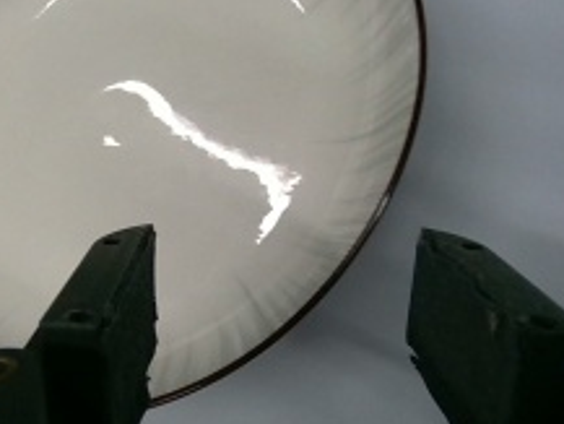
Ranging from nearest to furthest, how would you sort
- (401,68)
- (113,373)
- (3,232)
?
(113,373)
(401,68)
(3,232)

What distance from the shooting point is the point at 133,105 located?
178 mm

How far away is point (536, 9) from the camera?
0.550 feet

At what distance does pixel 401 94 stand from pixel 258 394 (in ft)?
0.275

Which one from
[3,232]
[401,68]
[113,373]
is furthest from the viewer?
[3,232]

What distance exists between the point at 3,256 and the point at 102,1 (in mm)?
93

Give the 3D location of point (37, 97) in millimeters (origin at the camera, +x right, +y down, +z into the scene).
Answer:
(-83, -39, 184)

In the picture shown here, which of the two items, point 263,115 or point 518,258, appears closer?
point 518,258

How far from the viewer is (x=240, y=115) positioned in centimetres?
17.2

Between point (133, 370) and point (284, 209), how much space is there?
0.276 feet

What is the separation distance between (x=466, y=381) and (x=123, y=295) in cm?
5.1

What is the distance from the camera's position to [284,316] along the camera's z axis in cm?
12.4

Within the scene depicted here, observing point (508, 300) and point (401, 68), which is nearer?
point (508, 300)

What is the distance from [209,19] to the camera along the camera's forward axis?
0.184m

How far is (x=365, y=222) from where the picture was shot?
126mm

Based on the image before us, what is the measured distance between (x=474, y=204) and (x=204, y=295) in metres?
0.075

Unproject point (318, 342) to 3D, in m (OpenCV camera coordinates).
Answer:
(0.009, 0.034, 0.148)

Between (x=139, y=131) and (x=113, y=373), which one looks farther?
(x=139, y=131)

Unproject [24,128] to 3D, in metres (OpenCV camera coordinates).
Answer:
(-0.086, -0.028, 0.181)

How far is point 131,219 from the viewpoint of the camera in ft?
0.538

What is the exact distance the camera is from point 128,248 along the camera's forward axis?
9.1 cm

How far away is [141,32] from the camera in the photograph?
18.6cm
